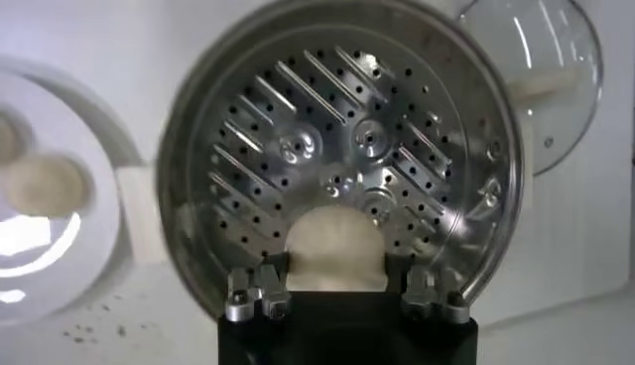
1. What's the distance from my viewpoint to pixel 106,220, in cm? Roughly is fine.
~42 centimeters
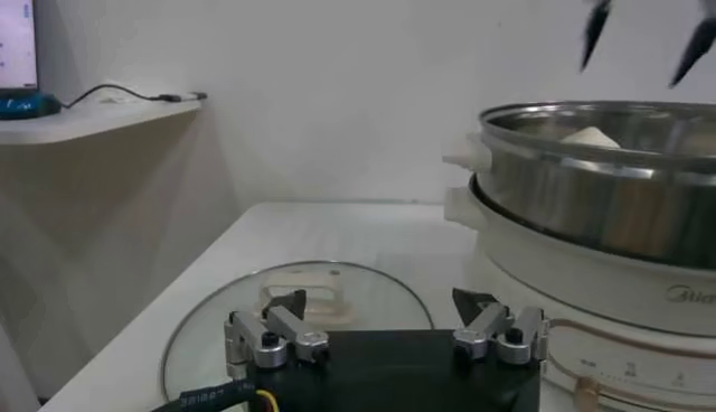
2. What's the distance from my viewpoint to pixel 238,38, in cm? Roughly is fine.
~67 centimeters
